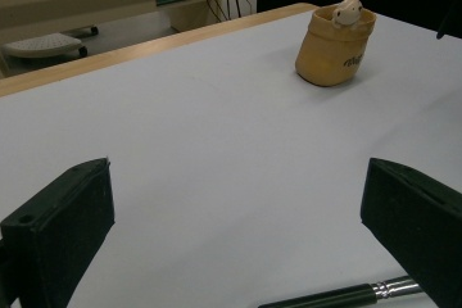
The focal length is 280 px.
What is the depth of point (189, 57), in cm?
42.2
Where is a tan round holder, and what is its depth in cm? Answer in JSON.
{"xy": [329, 57], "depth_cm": 33.3}
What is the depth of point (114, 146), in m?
0.280
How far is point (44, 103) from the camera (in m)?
0.335
